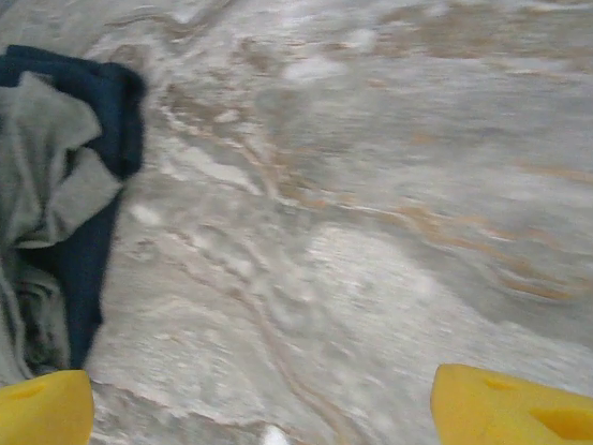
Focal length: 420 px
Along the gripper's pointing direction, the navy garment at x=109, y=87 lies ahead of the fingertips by 239mm.
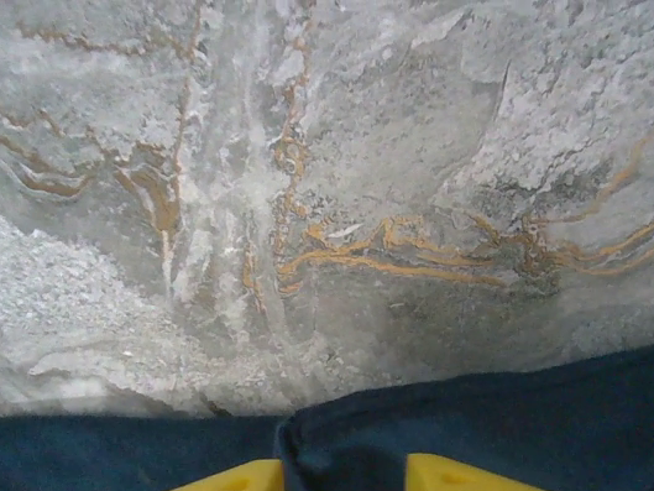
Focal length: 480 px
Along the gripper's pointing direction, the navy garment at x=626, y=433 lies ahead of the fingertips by 22mm.
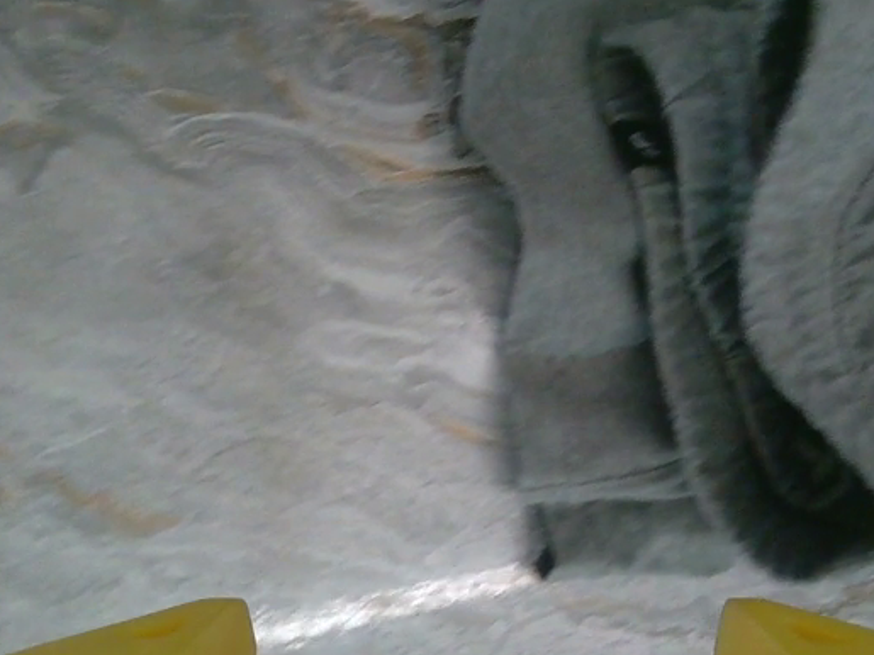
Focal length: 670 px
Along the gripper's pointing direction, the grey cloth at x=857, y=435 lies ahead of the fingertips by 78mm.
